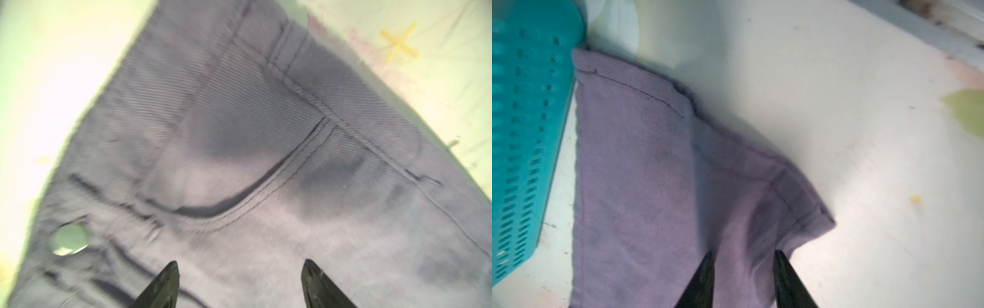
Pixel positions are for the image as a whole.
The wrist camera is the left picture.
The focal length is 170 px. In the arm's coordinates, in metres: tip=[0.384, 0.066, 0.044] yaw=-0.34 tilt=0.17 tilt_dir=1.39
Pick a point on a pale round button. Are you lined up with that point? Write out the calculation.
Pale round button: pixel (70, 239)
Spot straight below the gripper: (239, 225)
Gap right in the image ≈ -0.129 m
Gap up in the image ≈ -0.012 m
Image right, in the arm's axes = (cos(yaw), sin(yaw)) = (cos(-0.34), sin(-0.34)) = (0.943, -0.333)
Image up, in the arm's axes = (-sin(yaw), cos(yaw)) = (0.333, 0.943)
Move = gap right × image right + gap up × image up = -0.129 × (0.943, -0.333) + (-0.012) × (0.333, 0.943) = (-0.126, 0.032) m
New position = tip + move = (0.384, 0.066) + (-0.126, 0.032) = (0.258, 0.098) m
Length of the move = √((-0.126)² + 0.032²) = 0.130 m
Lined up (within 0.02 m)? 0.130 ≥ 0.02, so no
